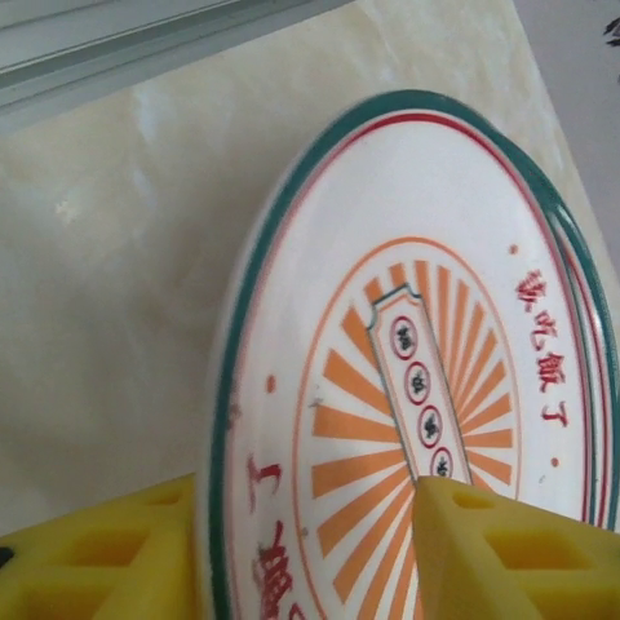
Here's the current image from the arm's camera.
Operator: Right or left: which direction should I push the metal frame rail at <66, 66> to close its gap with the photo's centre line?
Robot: right
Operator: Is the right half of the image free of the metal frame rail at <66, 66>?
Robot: yes
